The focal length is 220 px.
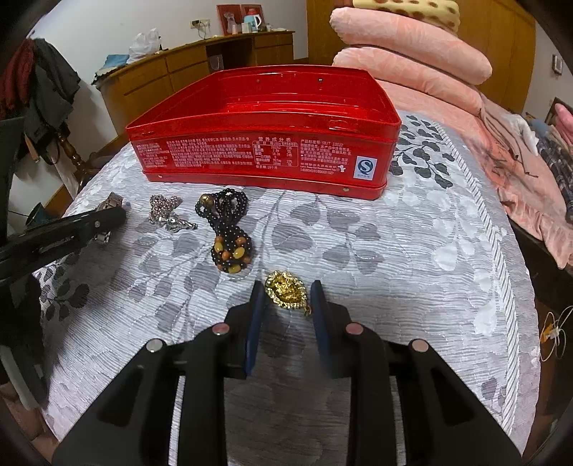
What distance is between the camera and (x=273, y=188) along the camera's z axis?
182 millimetres

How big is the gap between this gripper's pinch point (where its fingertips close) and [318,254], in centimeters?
3.3

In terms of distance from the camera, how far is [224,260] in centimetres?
12.9

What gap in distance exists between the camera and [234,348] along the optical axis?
0.224ft

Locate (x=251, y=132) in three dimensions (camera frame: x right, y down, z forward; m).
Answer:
(-0.026, -0.072, 0.143)

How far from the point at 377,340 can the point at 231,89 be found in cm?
39.8

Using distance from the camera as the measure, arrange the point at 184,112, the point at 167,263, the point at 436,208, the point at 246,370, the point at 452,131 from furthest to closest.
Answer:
the point at 452,131
the point at 184,112
the point at 436,208
the point at 167,263
the point at 246,370

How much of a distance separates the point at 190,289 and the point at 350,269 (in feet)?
0.34

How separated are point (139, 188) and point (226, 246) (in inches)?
6.04

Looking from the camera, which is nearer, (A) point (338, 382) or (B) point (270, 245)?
(A) point (338, 382)

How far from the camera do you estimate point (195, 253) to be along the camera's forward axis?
0.479ft

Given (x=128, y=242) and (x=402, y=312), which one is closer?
(x=402, y=312)

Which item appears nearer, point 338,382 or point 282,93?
point 338,382

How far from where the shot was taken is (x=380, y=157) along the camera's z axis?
5.45 inches

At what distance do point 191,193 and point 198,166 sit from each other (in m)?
0.03

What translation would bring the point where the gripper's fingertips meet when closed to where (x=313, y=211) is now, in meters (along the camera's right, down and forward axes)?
(0.018, -0.055, 0.037)

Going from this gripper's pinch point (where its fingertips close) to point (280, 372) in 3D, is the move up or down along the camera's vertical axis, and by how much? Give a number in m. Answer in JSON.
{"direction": "down", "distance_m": 0.035}

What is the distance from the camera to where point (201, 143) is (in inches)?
6.12

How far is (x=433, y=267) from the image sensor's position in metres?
0.13

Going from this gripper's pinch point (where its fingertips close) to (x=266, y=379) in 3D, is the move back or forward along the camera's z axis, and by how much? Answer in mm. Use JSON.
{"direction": "back", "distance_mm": 33}

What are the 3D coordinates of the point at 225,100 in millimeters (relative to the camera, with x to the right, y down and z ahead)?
(-109, -236, 324)

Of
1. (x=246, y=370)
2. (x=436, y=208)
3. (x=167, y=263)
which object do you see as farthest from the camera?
(x=436, y=208)

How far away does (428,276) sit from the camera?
0.12 meters

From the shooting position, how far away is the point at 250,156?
159 millimetres

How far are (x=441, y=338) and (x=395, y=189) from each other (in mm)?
131

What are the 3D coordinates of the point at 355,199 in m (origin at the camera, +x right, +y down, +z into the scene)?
(0.056, -0.029, 0.173)

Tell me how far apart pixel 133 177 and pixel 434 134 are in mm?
423
